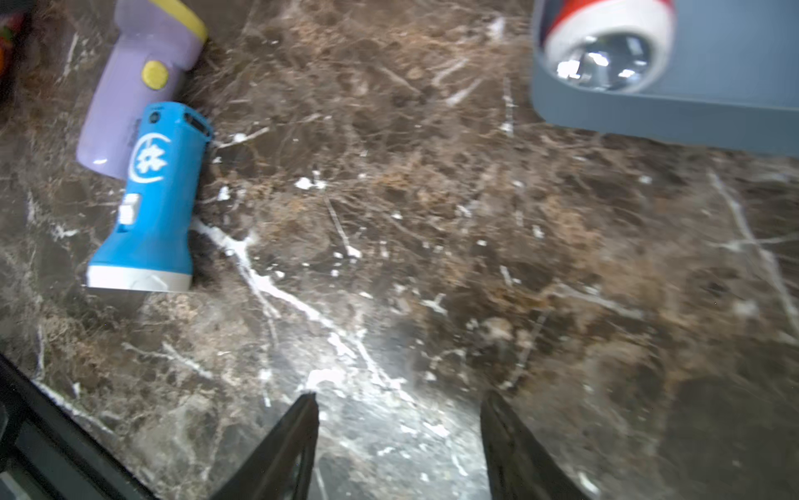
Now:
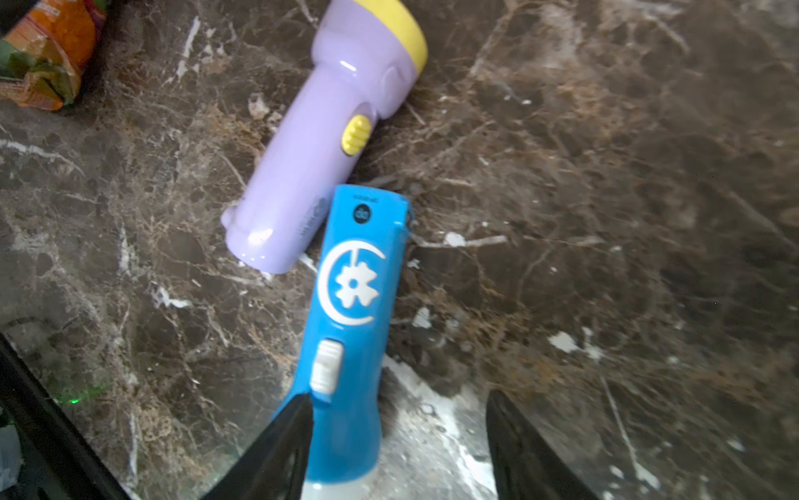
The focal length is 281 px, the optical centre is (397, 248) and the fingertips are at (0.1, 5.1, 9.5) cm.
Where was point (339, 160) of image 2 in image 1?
[147, 93]
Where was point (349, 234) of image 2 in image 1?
[146, 131]
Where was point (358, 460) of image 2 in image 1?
[152, 263]
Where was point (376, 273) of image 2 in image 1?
[164, 151]
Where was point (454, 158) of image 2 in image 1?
[236, 86]
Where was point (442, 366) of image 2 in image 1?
[237, 221]
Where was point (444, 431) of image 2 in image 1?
[240, 264]
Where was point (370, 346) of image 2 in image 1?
[163, 196]
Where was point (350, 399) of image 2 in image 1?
[148, 227]
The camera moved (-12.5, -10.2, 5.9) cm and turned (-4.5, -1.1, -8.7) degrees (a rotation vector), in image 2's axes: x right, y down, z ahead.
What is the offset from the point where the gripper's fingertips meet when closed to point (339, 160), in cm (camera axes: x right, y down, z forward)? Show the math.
In image 1: (147, 93)
Lens distortion: small
Corrected for the turn = (147, 93) rotated by (4.5, 1.1, 8.7) degrees = (172, 28)
Shift in x = 172 - 339 = -167 px
Pixels from centre = 172 - 397 = -225 px
Depth = (focal length * move right - pixels from centre * move ahead) / shift = (281 * (-12.5) - (-225) * 5.9) / (-167) = (-3512.5 - (-1327.5)) / (-167) = -2185 / (-167) = 13.1 cm
Right of the camera ≈ -2.7 cm
Down from the camera ≈ -3.8 cm
Offset = (right, down, depth) - fingertips = (-2.7, -3.8, 13.1) - (0.1, 5.1, 9.5) = (-2.8, -8.9, 3.6) cm
Is that point where the fingertips would close? no
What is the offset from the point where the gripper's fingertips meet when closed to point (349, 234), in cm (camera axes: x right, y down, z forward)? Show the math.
In image 1: (146, 131)
Lens distortion: small
Corrected for the turn = (146, 131) rotated by (4.5, 1.1, 8.7) degrees = (168, 69)
Shift in x = 168 - 349 = -181 px
Pixels from centre = 168 - 397 = -229 px
Depth = (focal length * move right - pixels from centre * move ahead) / shift = (281 * (-12.5) - (-229) * 5.9) / (-181) = (-3512.5 - (-1351.1)) / (-181) = -2161.4 / (-181) = 11.9 cm
Right of the camera = (x - centre x) * depth / focal length = (349 - 397) * 11.9 / 281 = -2.0 cm
Down from the camera = (y - centre y) * depth / focal length = (234 - 248) * 11.9 / 281 = -0.6 cm
Offset = (right, down, depth) - fingertips = (-2.0, -0.6, 11.9) - (0.1, 5.1, 9.5) = (-2.1, -5.7, 2.4) cm
Is that point where the fingertips would close? no
